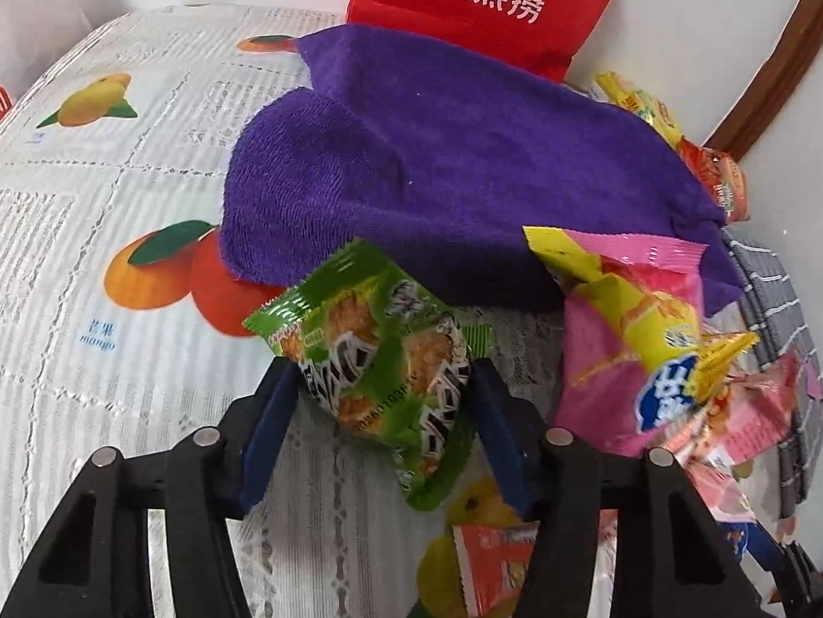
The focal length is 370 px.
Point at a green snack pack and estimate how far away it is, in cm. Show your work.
Location: (382, 353)
Endpoints: (335, 418), (451, 311)
Size in the image = sqrt((451 - 335)^2 + (418 - 311)^2) = 158 px
Physical size ≈ 4.8 cm
Distance from the camera = focal length * physical size / size in the image = 370 * 4.8 / 158 = 11.2 cm
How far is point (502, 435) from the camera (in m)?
0.081
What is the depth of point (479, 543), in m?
0.099
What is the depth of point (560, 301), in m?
0.161
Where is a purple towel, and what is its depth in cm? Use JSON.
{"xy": [425, 148], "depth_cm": 21.2}
